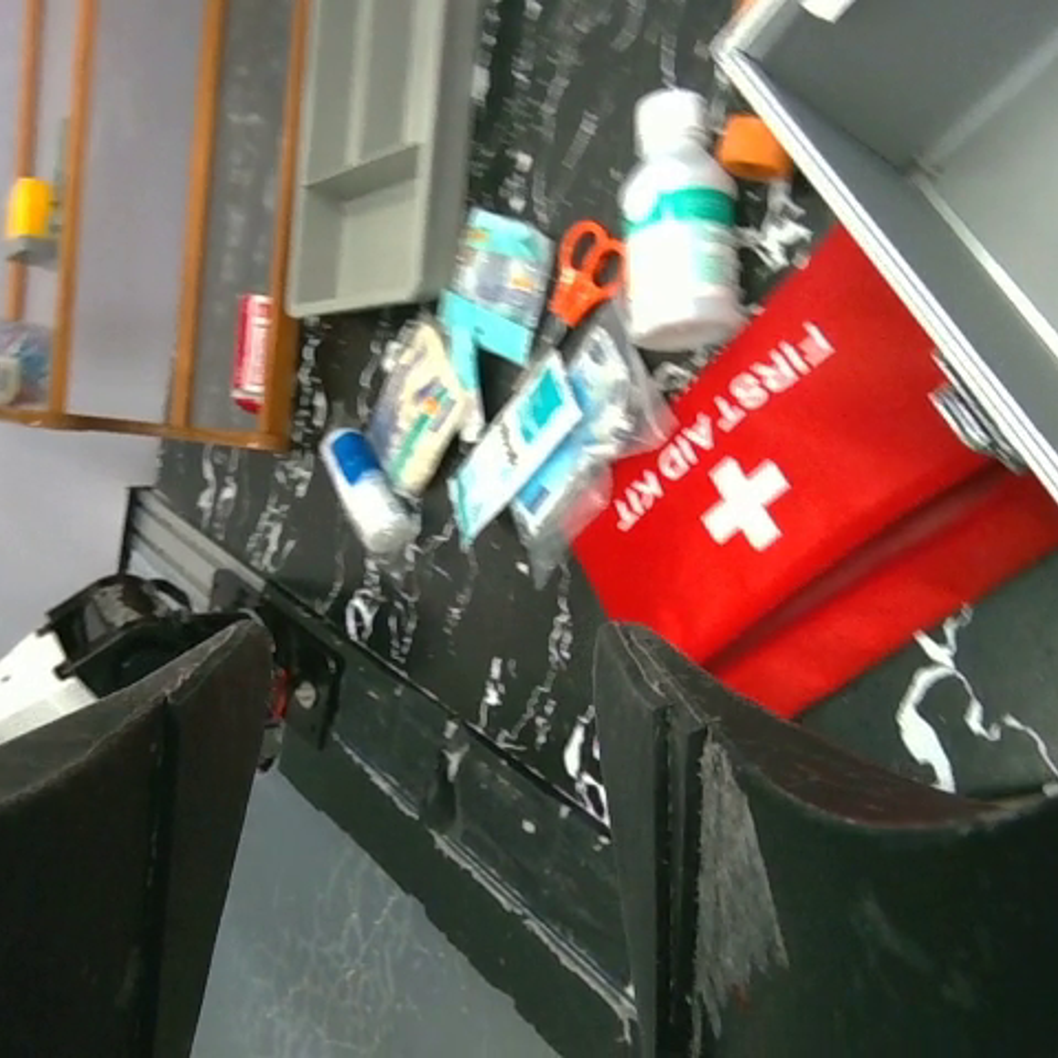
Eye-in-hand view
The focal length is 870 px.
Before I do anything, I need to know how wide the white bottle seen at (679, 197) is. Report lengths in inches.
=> 1.7 in
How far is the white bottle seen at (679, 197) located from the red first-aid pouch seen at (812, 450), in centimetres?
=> 11.5 cm
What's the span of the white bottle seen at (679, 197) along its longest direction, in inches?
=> 4.1 in
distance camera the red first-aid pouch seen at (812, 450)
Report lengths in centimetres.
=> 30.9 cm
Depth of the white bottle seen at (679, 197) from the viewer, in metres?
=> 0.341 m
